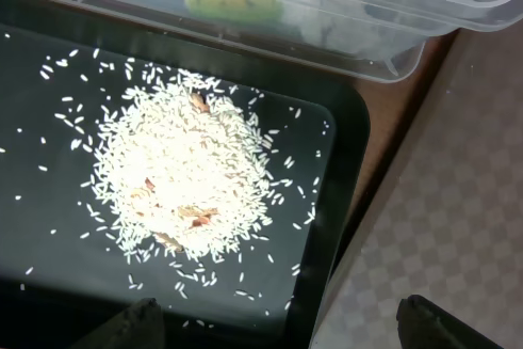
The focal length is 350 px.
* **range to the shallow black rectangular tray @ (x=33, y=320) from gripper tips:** 8.1 inches.
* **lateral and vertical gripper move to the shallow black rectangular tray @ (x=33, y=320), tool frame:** Left by 6.2 inches / down by 3.9 inches.
